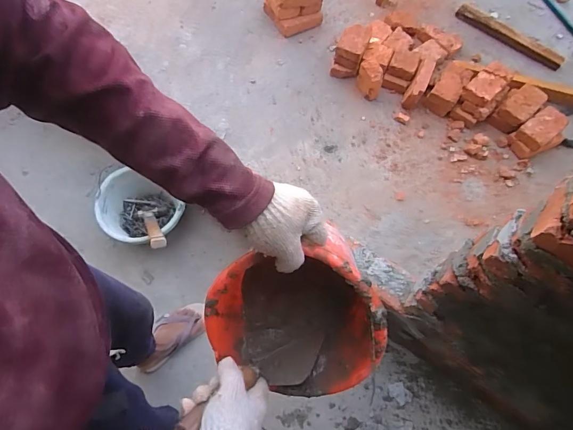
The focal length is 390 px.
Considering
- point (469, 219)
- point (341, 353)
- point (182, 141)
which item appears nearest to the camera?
point (182, 141)

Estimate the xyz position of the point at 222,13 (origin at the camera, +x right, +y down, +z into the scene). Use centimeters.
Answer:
(-28.7, -90.1, 174.3)

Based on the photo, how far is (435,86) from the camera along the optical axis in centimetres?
149.0

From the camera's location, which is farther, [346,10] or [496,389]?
[346,10]

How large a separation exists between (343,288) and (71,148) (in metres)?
1.213

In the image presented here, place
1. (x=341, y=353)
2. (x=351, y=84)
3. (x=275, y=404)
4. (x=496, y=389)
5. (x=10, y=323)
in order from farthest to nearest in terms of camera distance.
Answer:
(x=351, y=84)
(x=275, y=404)
(x=496, y=389)
(x=341, y=353)
(x=10, y=323)

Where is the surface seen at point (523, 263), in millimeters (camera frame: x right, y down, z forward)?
(344, 71, 565)

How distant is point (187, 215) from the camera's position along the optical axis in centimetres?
137.0

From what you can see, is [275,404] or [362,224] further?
[362,224]

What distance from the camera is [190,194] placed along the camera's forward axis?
0.360 m

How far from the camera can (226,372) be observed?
0.452 m

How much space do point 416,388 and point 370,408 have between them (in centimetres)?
15.4

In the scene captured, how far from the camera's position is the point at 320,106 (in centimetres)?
159.1

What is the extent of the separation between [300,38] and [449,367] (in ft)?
4.635

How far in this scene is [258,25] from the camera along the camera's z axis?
1743mm

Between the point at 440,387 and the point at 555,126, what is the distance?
42.12 inches

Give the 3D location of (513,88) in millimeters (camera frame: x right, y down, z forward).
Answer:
(898, -500, 1541)

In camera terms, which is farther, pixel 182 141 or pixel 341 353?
pixel 341 353

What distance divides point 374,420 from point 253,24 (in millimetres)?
1627

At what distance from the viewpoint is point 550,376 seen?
0.773m

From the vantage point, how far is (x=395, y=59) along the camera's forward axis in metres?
1.570

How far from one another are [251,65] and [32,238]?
1.521 metres

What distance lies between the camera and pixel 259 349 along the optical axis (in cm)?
56.2
